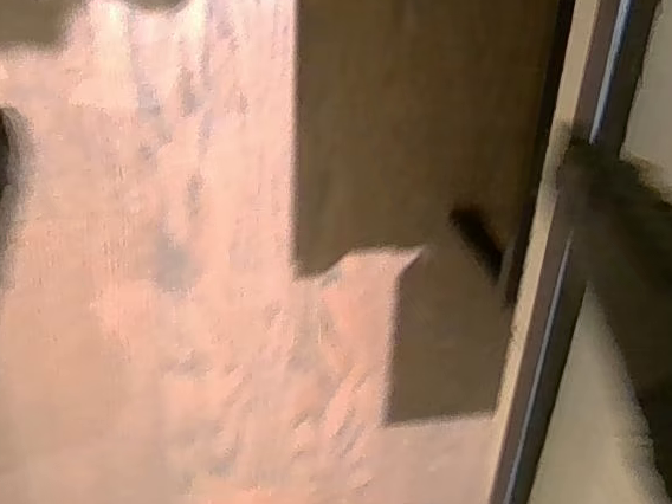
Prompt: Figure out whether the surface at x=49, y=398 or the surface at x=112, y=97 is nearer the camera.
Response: The surface at x=112, y=97.

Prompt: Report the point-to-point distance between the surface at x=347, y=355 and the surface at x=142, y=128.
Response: 26.6cm.

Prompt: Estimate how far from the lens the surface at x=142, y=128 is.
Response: 49.3cm.

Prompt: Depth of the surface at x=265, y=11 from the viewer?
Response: 46.7cm.

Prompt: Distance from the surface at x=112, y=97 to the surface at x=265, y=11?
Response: 11.3cm.

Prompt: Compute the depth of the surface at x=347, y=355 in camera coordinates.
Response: 64.9cm.

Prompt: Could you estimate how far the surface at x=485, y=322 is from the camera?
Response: 66.4cm.

